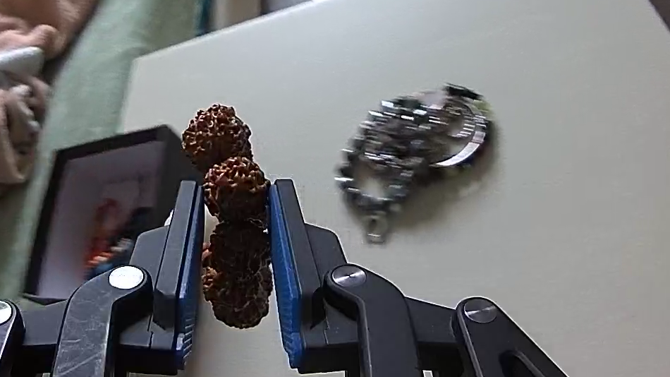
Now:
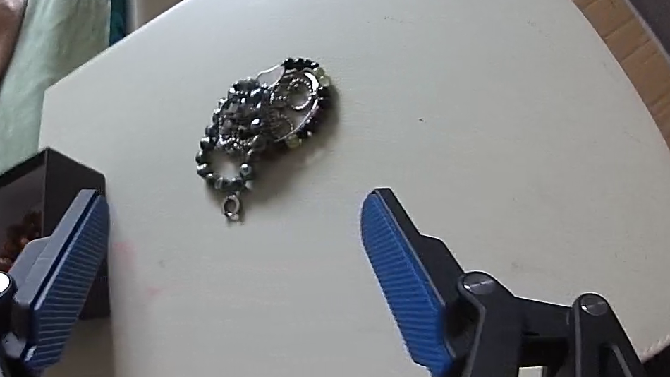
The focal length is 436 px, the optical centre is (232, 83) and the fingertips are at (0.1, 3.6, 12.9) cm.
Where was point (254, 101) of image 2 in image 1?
[418, 121]
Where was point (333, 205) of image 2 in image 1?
[485, 243]
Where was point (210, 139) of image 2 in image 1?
[354, 151]
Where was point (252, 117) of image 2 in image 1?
[413, 137]
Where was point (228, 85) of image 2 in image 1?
[380, 99]
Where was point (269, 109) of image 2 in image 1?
[430, 132]
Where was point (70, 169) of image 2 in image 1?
[178, 152]
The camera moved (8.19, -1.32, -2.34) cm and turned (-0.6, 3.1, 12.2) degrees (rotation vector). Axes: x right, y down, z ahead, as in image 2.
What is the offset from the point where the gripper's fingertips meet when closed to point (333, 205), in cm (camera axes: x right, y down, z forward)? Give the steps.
In image 1: (485, 243)
Lens distortion: too large to triangulate
Depth by eye: about 22.0 cm
Right of the camera: about 5.3 cm
Down from the camera: about 6.4 cm
From the fingertips = (right, down, depth) - fingertips = (5.3, 6.4, 22.0) - (0.1, 3.6, 12.9) = (5.2, 2.8, 9.1) cm
Between the fingers? no
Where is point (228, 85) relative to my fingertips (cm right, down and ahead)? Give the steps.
In image 1: (380, 99)
Lens distortion: small
Without the rotation = (380, 99) rotated by (0.6, -3.1, -12.2) degrees = (354, 66)
Shift in x = 354 - 228 = 126 px
Pixels from centre = 354 - 232 = 122 px
Depth = (focal length * move right - pixels from centre * move ahead) / shift = (436 * 8.19 - 122 * (-2.34)) / 126 = (3570.84 - (-285.48)) / 126 = 3856.32 / 126 = 30.6 cm
Right of the camera = (x - centre x) * depth / focal length = (228 - 232) * 30.6 / 436 = -0.3 cm
Down from the camera = (y - centre y) * depth / focal length = (85 - 83) * 30.6 / 436 = 0.1 cm
From the fingertips = (right, down, depth) - fingertips = (-0.3, 0.1, 30.6) - (0.1, 3.6, 12.9) = (-0.4, -3.5, 17.7) cm
Between the fingers? no
